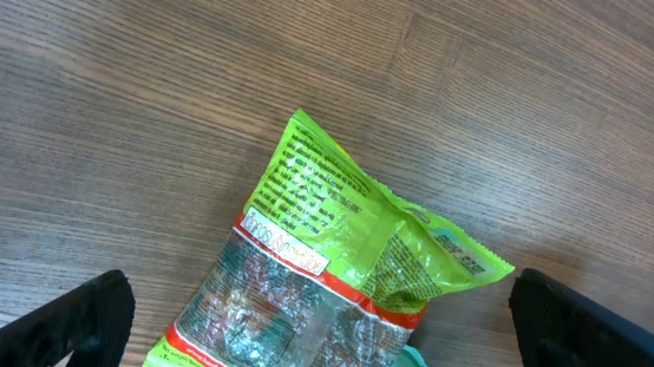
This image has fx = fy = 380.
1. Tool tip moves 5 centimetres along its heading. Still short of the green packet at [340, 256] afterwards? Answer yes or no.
yes
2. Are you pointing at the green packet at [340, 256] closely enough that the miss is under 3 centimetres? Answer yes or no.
no
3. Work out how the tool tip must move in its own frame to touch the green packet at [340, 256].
0.9 centimetres to the right, 5.7 centimetres down and 7.8 centimetres forward
